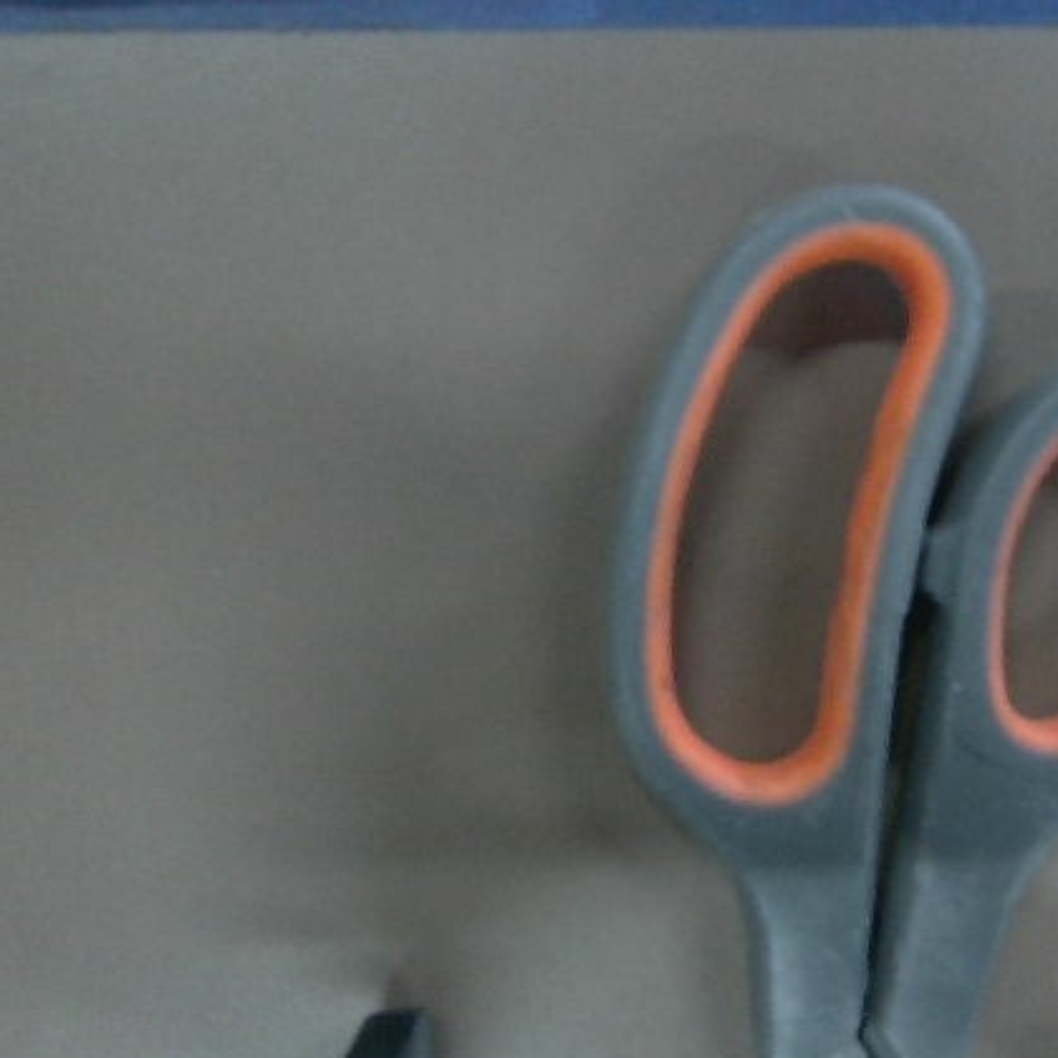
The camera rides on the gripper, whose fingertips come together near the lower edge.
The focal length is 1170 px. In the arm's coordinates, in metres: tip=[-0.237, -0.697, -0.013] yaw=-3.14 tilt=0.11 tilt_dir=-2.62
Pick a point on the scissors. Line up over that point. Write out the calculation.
Scissors: pixel (882, 877)
Going straight down, the gripper lands at: (768, 1032)
Offset right in the image ≈ 0.010 m
Offset up in the image ≈ 0.027 m
Image right, in the arm's axes = (cos(yaw), sin(yaw)) = (cos(-3.14), sin(-3.14)) = (-1.000, -0.002)
Image up, in the arm's axes = (-sin(yaw), cos(yaw)) = (0.002, -1.000)
Move = offset right × image right + offset up × image up = 0.010 × (-1.000, -0.002) + 0.027 × (0.002, -1.000) = (-0.010, -0.027) m
Goal = tip + move = (-0.237, -0.697) + (-0.010, -0.027) = (-0.247, -0.724) m
Distance to move = √((-0.010)² + (-0.027)²) = 0.029 m
Lined up before the move (within 0.02 m)? 0.029 ≥ 0.02, so no
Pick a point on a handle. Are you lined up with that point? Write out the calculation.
Handle: pixel (791, 819)
Going straight down, the gripper lands at: (768, 1032)
Offset right in the image ≈ -0.001 m
Offset up in the image ≈ 0.035 m
Image right, in the arm's axes = (cos(yaw), sin(yaw)) = (cos(-3.14), sin(-3.14)) = (-1.000, -0.002)
Image up, in the arm's axes = (-sin(yaw), cos(yaw)) = (0.002, -1.000)
Move = offset right × image right + offset up × image up = -0.001 × (-1.000, -0.002) + 0.035 × (0.002, -1.000) = (0.001, -0.035) m
Goal = tip + move = (-0.237, -0.697) + (0.001, -0.035) = (-0.236, -0.732) m
Distance to move = √(0.001² + (-0.035)²) = 0.035 m
Lined up (within 0.02 m)? 0.035 ≥ 0.02, so no
